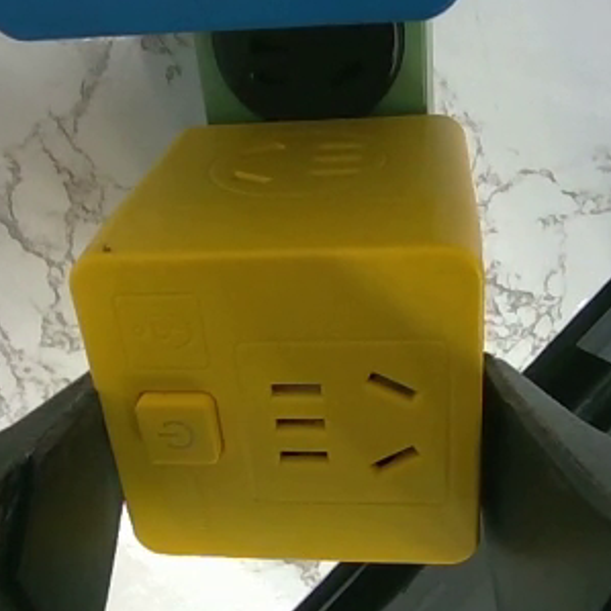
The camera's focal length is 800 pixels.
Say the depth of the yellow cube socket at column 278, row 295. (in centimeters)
11.3cm
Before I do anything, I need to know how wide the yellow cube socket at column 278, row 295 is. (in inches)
2.3in
